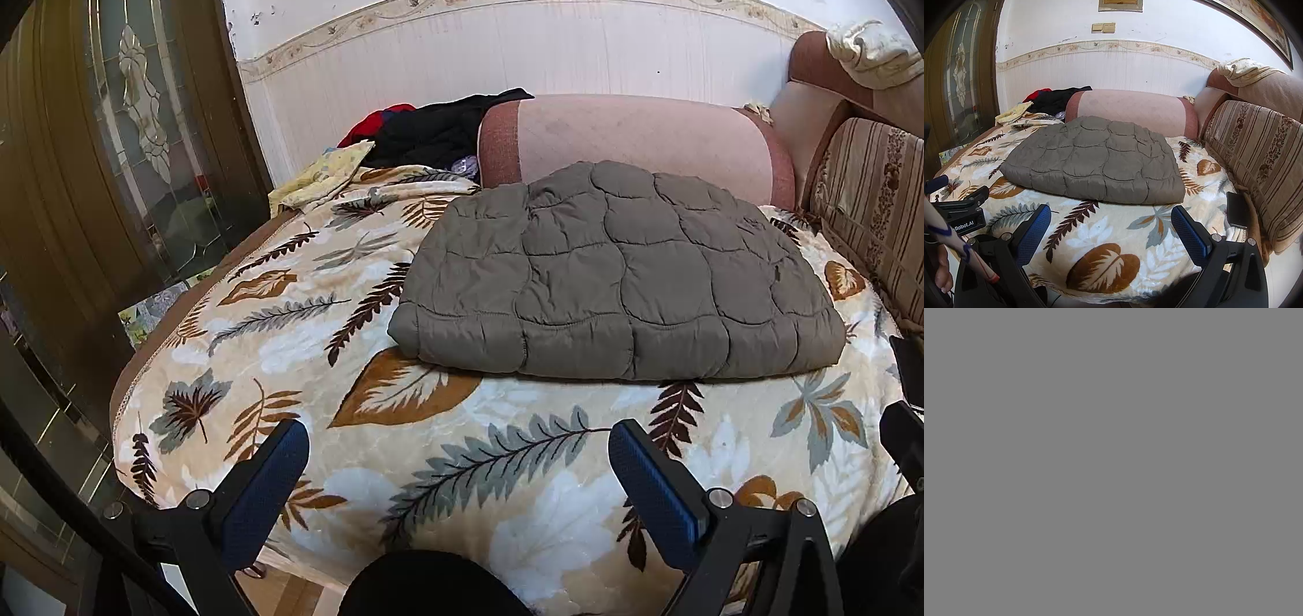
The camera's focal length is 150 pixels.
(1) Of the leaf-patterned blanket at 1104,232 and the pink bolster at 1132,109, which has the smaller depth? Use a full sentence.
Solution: Comparing the leaf-patterned blanket at 1104,232 with the pink bolster at 1132,109, the nearer to the camera is the leaf-patterned blanket.
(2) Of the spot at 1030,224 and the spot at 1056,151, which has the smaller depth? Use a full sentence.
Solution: Comparing the spot at 1030,224 with the spot at 1056,151, the nearer to the camera is the spot at 1030,224.
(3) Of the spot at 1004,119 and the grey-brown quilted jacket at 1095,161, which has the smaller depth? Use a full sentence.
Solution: Comparing the spot at 1004,119 with the grey-brown quilted jacket at 1095,161, the nearer to the camera is the grey-brown quilted jacket at 1095,161.
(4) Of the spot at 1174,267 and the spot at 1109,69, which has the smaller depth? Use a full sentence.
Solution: Comparing the spot at 1174,267 with the spot at 1109,69, the nearer to the camera is the spot at 1174,267.
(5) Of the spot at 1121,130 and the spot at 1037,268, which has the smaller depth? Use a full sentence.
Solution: Comparing the spot at 1121,130 with the spot at 1037,268, the nearer to the camera is the spot at 1037,268.
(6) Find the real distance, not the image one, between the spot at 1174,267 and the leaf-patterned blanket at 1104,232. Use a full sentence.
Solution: The leaf-patterned blanket at 1104,232 lies at a distance from the spot at 1174,267 of about 6.7 in.
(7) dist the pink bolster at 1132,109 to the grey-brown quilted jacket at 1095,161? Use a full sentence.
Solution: The actual distance between the pink bolster at 1132,109 and the grey-brown quilted jacket at 1095,161 is close to 20.2 in.
